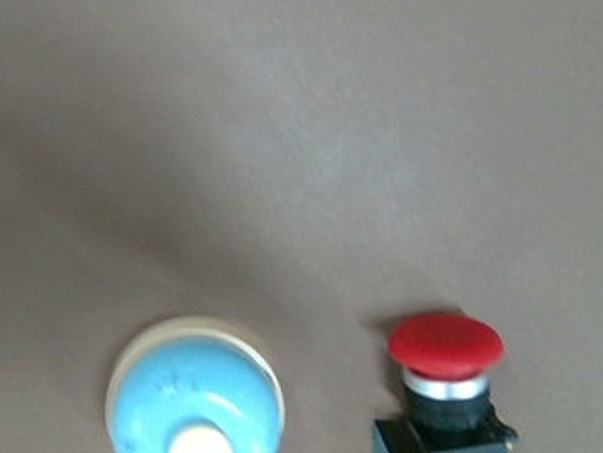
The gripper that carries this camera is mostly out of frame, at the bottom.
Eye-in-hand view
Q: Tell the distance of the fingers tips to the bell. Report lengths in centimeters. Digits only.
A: 6
